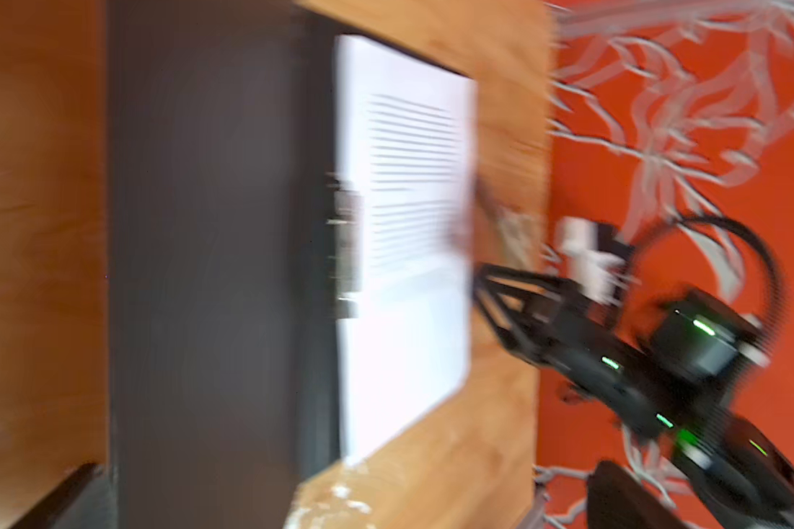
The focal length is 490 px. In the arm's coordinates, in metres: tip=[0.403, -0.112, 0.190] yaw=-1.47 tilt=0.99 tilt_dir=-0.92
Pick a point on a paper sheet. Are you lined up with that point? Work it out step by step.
Paper sheet: at (404, 107)
Spot straight below the gripper: (8, 345)
Offset right in the picture: about 0.307 m
Offset up in the picture: about 0.136 m
Picture right, in the arm's axes = (cos(yaw), sin(yaw)) = (cos(-1.47), sin(-1.47)) = (0.101, -0.995)
Picture up, in the arm's axes = (-sin(yaw), cos(yaw)) = (0.995, 0.101)
Move = offset right * picture right + offset up * picture up = 0.307 * (0.101, -0.995) + 0.136 * (0.995, 0.101) = (0.166, -0.292) m
New position = tip + move = (0.403, -0.112) + (0.166, -0.292) = (0.569, -0.404) m
Distance to move = sqrt(0.166^2 + (-0.292)^2) = 0.336 m
Lined up (within 0.02 m)? 0.336 >= 0.02, so no
